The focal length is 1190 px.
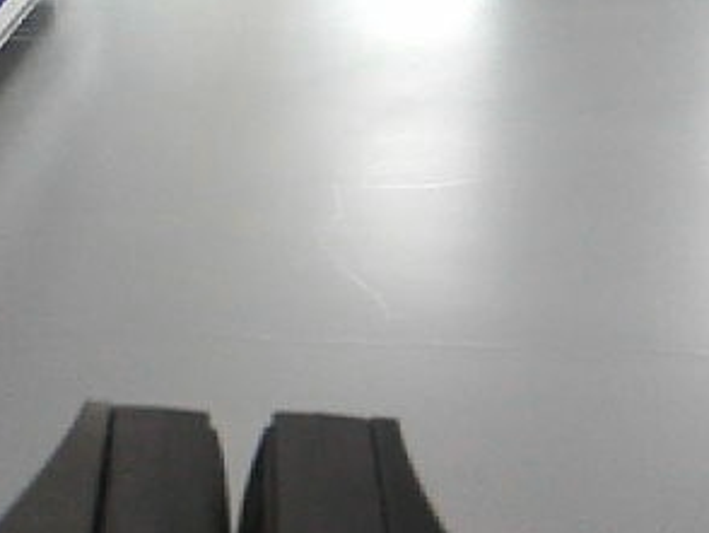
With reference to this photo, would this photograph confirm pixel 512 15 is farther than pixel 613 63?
Yes

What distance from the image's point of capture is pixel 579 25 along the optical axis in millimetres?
3230

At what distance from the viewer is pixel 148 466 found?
111mm

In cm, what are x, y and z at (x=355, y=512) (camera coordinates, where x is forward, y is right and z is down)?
(10.6, 0.0, 2.1)

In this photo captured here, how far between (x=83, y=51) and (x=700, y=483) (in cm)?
216.5

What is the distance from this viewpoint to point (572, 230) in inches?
86.36

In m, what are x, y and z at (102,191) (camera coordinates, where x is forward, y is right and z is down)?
(2.368, -0.508, -0.152)

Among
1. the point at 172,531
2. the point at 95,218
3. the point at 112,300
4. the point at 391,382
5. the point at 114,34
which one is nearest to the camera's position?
the point at 172,531

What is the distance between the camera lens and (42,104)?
2834 mm

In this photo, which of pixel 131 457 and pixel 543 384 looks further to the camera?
pixel 543 384

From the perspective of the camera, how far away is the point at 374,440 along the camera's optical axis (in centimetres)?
11.7

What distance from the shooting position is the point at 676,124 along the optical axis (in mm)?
2634

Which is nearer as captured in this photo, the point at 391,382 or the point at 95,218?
the point at 391,382

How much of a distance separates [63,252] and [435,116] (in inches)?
37.49

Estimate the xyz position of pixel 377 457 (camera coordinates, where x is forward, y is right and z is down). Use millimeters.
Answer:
(115, 2, 18)

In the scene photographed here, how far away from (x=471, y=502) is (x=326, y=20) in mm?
2118

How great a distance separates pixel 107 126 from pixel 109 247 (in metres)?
0.627

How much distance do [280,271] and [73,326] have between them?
0.379m

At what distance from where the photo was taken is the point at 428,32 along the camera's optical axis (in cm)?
323.3

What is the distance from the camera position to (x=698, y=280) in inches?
79.82

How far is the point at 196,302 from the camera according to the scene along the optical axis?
197.2cm

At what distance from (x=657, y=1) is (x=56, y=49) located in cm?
166.1

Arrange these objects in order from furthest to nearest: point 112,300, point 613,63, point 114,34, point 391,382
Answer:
point 114,34, point 613,63, point 112,300, point 391,382
